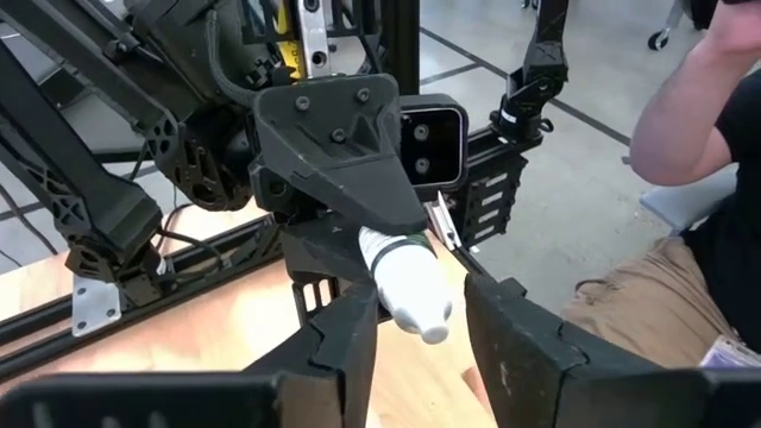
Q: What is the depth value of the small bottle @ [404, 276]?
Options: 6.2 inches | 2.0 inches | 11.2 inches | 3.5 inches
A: 3.5 inches
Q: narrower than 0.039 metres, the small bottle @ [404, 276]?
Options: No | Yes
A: Yes
